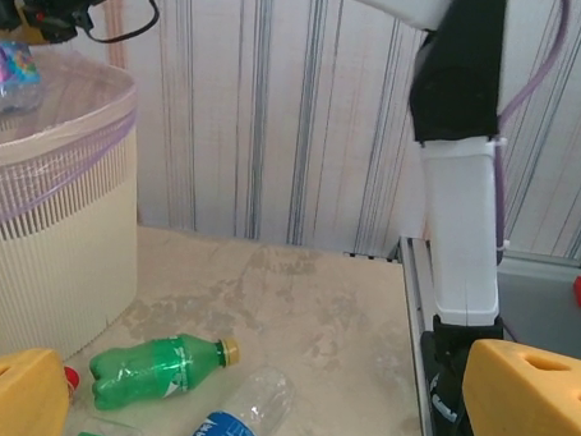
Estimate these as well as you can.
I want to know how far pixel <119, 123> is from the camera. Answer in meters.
Approximately 0.496 m.
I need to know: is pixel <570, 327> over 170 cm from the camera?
no
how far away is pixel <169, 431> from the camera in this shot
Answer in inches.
Looks like 20.7 in.
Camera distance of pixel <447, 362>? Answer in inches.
Depth: 20.6 in.
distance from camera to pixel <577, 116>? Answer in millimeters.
The depth is 711 mm.
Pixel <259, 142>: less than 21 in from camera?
no
